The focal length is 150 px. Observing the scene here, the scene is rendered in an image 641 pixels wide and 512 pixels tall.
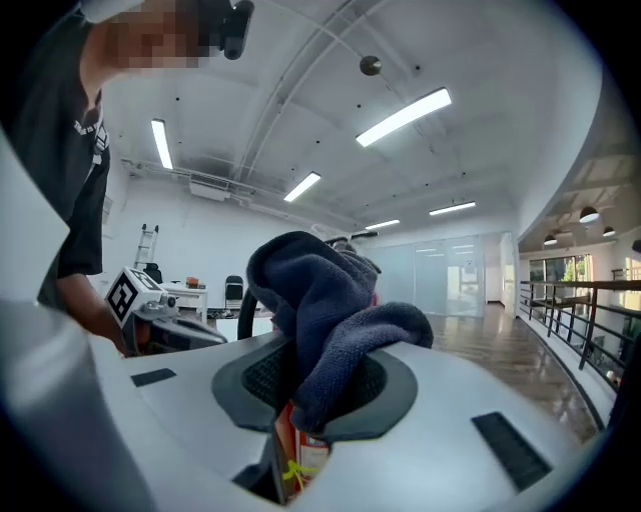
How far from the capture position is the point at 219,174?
3.22m

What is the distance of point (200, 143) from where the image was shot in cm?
218.1

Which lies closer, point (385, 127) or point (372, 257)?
point (385, 127)

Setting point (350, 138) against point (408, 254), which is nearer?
point (350, 138)

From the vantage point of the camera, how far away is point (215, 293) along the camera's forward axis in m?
3.44

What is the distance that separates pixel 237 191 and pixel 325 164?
224.2 centimetres

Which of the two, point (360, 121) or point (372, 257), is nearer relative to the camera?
point (360, 121)

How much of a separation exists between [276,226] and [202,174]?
243.0cm

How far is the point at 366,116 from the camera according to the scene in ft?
6.45

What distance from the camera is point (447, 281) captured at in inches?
147.65

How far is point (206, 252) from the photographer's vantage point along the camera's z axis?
11.014 feet

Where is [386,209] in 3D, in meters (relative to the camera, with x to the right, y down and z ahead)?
(2.457, -1.637, 5.104)

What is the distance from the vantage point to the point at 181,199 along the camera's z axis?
2.96 m

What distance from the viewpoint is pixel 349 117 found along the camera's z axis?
203.1cm

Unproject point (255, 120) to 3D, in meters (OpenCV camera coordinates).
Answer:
(-1.033, -2.225, 1.910)

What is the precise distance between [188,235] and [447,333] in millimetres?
6264

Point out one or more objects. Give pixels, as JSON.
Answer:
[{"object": "cloth", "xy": [325, 310]}]

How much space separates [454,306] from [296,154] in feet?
19.29
